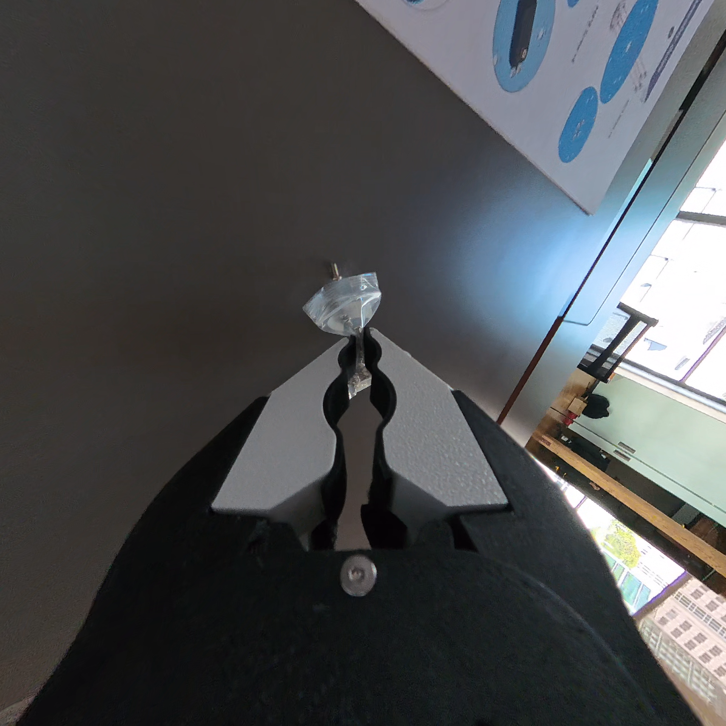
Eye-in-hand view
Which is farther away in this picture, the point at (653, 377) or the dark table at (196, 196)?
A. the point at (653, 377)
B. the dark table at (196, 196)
A. the point at (653, 377)

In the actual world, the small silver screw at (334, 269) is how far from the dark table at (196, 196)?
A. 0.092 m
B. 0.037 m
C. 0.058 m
C. 0.058 m

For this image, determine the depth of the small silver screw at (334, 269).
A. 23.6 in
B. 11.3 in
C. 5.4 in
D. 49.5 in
C. 5.4 in

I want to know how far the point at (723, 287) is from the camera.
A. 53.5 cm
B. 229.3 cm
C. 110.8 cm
B. 229.3 cm

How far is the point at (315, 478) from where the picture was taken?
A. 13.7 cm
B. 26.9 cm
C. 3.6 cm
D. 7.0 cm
D. 7.0 cm

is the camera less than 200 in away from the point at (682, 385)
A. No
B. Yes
B. Yes

